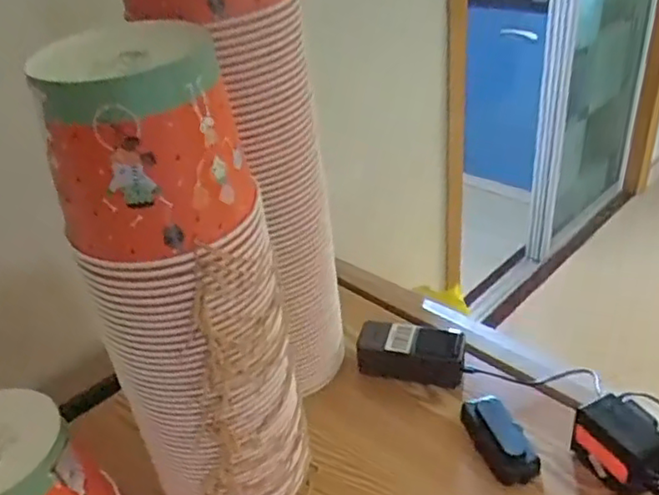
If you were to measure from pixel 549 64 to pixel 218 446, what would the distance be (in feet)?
7.118

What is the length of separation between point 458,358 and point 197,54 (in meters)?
0.486

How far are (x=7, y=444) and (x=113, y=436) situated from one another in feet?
0.561

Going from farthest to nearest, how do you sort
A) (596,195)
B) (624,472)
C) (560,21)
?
1. (596,195)
2. (560,21)
3. (624,472)

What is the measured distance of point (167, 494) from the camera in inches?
26.10

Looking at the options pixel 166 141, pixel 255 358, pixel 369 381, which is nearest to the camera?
pixel 166 141

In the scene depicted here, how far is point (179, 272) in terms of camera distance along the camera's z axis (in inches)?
18.70

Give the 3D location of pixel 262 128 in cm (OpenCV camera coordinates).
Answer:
(-6.2, -11.0, 59.5)

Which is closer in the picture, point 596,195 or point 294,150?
point 294,150

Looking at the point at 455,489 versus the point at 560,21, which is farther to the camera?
the point at 560,21

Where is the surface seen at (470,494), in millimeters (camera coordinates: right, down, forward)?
(146, 255, 657)

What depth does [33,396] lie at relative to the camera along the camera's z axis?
0.599 metres

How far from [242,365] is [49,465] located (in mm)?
192

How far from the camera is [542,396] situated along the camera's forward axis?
750mm

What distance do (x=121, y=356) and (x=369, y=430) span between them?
1.025ft

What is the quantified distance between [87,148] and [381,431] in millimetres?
471

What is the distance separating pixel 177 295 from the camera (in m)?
0.486

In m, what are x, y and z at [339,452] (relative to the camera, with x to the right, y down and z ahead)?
(0.012, 0.232, 0.719)

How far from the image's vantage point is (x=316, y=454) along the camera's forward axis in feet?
2.357

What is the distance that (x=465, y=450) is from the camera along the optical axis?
2.309 feet

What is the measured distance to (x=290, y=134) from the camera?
2.043 ft

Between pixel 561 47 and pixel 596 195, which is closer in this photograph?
pixel 561 47

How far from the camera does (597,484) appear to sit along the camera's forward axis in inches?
25.79
